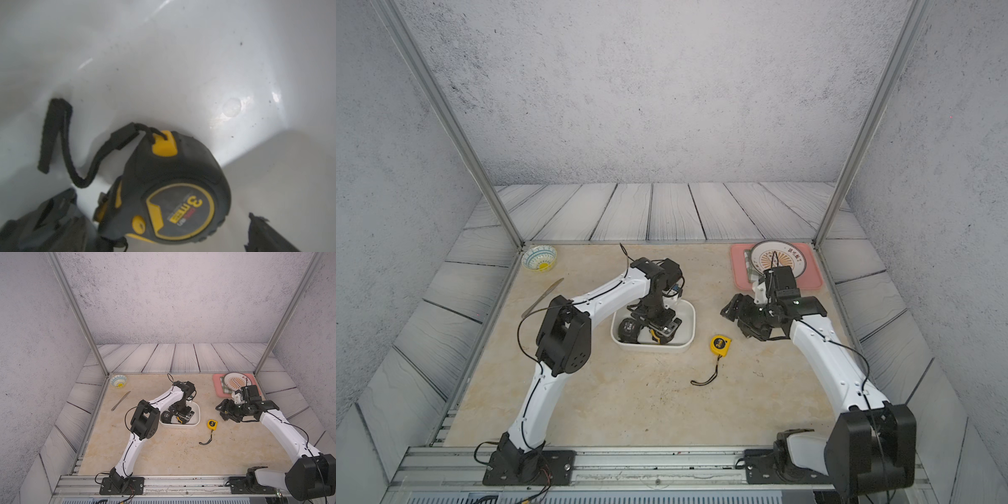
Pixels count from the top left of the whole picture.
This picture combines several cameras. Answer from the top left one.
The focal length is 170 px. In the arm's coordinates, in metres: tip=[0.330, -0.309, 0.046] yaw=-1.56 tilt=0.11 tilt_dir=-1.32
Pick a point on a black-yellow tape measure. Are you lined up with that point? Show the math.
Black-yellow tape measure: at (174, 195)
Going straight down, the gripper lands at: (160, 222)
Error right in the picture ≈ 0.006 m
Error up in the picture ≈ 0.023 m
Picture right, in the arm's axes = (cos(yaw), sin(yaw)) = (cos(-1.56), sin(-1.56)) = (0.011, -1.000)
Picture up, in the arm's axes = (-sin(yaw), cos(yaw)) = (1.000, 0.011)
Move = error right × picture right + error up × picture up = 0.006 × (0.011, -1.000) + 0.023 × (1.000, 0.011) = (0.023, -0.006) m
Target = tip + move = (0.330, -0.309) + (0.023, -0.006) = (0.353, -0.315) m
Length of the move = √(0.023² + (-0.006)²) = 0.024 m
Lined up (within 0.02 m)? 0.024 ≥ 0.02, so no
